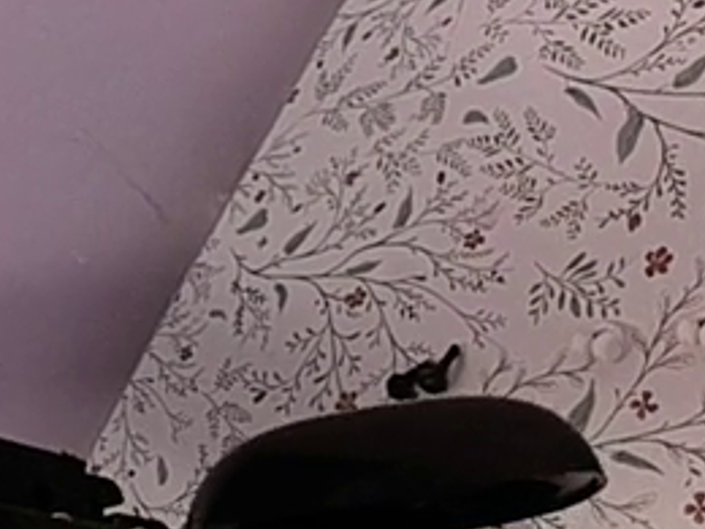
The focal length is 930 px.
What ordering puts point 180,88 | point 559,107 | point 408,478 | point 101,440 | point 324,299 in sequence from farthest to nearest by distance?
point 180,88
point 101,440
point 324,299
point 559,107
point 408,478

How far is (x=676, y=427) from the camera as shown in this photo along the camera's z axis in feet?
1.37

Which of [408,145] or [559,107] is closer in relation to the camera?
[559,107]

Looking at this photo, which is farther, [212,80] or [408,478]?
[212,80]

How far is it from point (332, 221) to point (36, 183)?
25.0 cm

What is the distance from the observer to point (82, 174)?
743 millimetres

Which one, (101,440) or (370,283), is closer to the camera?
(370,283)

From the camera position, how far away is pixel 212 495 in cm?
11.5

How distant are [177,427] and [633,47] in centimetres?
40.8

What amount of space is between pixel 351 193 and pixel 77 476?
482mm

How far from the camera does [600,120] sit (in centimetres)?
54.1

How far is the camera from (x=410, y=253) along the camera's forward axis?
1.935ft

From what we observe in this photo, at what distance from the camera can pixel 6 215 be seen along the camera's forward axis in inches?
27.76

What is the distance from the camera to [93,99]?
29.01 inches

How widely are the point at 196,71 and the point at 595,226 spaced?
42.5 cm

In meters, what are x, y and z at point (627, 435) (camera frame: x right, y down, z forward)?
(0.134, 0.083, 0.432)

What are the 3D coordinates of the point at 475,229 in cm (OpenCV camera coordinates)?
(7.6, -2.2, 56.5)

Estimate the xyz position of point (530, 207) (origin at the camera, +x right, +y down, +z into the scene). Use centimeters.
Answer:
(10.6, -3.4, 54.4)

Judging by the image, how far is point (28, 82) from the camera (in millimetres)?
698

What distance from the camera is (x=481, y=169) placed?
587 millimetres

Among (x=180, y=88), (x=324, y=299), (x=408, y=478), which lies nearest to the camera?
(x=408, y=478)

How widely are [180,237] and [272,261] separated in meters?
0.16

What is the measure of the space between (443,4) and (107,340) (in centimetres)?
39.8
